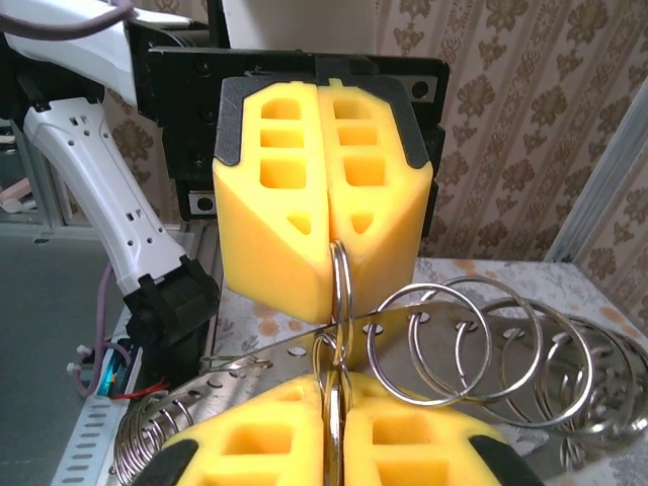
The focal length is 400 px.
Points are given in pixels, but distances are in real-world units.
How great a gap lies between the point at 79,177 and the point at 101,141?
0.042 m

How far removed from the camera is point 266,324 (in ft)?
1.863

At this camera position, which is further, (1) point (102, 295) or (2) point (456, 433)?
(1) point (102, 295)

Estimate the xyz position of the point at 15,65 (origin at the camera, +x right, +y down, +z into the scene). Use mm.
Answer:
(-267, -152, 336)

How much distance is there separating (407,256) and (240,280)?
0.039 meters

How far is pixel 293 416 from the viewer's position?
0.233ft

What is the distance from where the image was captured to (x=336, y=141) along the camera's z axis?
0.310 ft

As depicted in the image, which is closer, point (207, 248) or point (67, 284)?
point (67, 284)

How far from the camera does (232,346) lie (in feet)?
1.728

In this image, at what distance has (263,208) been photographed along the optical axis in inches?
3.15

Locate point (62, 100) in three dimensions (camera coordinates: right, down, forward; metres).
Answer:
(-0.244, -0.131, 0.360)

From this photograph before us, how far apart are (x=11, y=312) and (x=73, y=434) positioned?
22.3 cm

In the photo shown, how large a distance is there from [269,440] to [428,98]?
0.125 meters

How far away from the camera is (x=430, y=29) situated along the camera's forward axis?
60.1cm

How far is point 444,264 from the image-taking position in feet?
2.476

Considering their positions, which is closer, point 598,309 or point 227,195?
point 227,195

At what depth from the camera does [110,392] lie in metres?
0.448

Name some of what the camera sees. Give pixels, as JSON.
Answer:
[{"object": "perforated metal strip", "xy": [442, 317]}, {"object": "silver split keyring", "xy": [341, 274]}, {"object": "keys", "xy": [333, 421]}]
